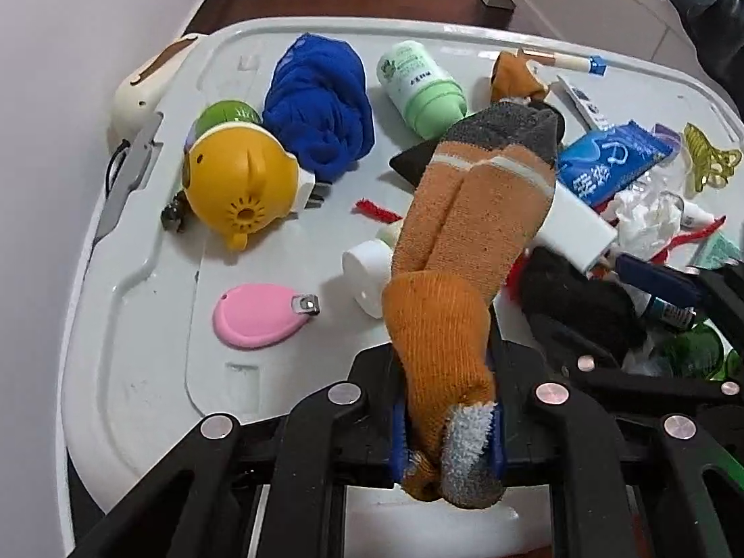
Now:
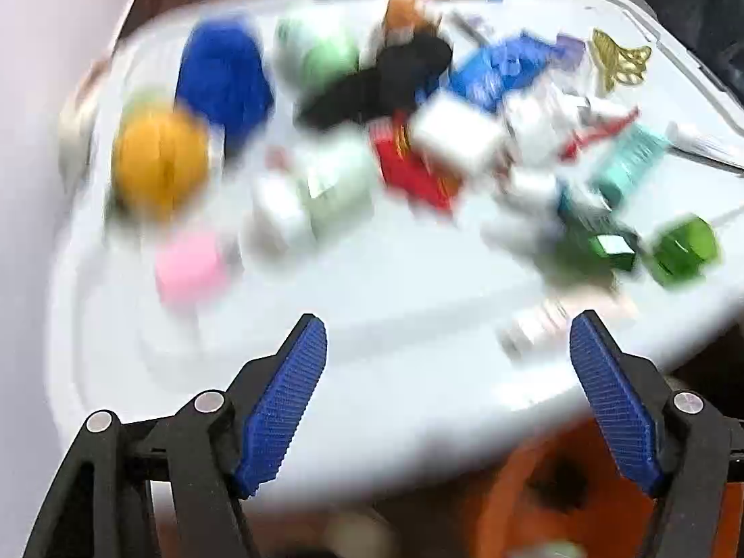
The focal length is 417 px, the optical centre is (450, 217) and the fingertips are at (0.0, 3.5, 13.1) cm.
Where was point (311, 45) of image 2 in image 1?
[417, 90]
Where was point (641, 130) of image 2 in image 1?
[726, 239]
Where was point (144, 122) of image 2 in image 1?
[233, 133]
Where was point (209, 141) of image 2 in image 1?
[300, 172]
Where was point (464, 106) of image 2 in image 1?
[575, 194]
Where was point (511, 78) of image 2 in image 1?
[617, 166]
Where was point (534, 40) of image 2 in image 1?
[639, 129]
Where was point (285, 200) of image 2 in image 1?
[378, 259]
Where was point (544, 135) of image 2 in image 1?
[647, 238]
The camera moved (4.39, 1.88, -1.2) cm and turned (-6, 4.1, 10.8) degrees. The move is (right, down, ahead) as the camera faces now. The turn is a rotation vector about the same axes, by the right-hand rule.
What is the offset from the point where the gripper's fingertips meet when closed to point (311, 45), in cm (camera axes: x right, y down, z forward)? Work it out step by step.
Same point in image 1: (417, 90)
Lens distortion: too large to triangulate
Depth by eye ≈ 27.6 cm
Right of the camera ≈ -10.2 cm
Down from the camera ≈ -12.6 cm
From the fingertips = (right, down, depth) - fingertips = (-10.2, -12.6, 27.6) - (0.0, 3.5, 13.1) = (-10.2, -16.1, 14.5) cm
Would closing now pinch that exact spot? no
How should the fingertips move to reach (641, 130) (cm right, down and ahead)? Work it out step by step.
Same point in image 1: (726, 239)
Lens distortion: too large to triangulate
Depth by eye ≈ 30.9 cm
Right of the camera ≈ 15.6 cm
Down from the camera ≈ -7.1 cm
From the fingertips = (right, down, depth) - fingertips = (15.6, -7.1, 30.9) - (0.0, 3.5, 13.1) = (15.6, -10.6, 17.8) cm
Would closing now pinch that exact spot? no
